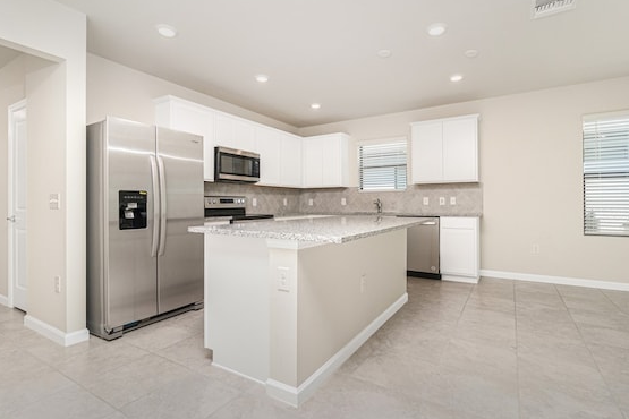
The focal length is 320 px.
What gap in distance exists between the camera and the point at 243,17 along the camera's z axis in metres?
2.54

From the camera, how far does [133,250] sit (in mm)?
2789

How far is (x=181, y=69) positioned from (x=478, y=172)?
405cm

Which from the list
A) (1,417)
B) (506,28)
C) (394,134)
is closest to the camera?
(1,417)

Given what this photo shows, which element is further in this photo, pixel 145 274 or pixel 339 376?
pixel 145 274

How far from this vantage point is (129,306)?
275 centimetres

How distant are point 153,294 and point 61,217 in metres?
0.94

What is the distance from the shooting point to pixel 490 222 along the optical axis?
14.6ft

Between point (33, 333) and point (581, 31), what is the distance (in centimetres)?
529

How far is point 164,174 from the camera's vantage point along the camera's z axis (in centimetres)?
300

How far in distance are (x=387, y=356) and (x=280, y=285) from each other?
3.39ft

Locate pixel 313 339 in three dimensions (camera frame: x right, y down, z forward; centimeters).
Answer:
(0, 75, 188)

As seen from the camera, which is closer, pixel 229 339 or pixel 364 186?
pixel 229 339

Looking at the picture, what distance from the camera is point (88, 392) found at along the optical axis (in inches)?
75.0

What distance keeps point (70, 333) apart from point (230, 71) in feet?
9.44

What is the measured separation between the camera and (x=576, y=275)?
3.91 meters

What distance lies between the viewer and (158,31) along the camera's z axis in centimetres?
278

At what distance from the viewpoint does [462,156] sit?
172 inches

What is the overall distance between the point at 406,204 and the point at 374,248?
2.71 meters

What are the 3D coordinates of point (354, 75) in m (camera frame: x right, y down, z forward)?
(0.47, -1.57, 3.64)

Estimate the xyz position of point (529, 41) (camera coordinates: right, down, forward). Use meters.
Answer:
(1.99, -1.55, 2.77)

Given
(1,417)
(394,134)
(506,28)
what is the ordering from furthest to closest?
(394,134) > (506,28) > (1,417)
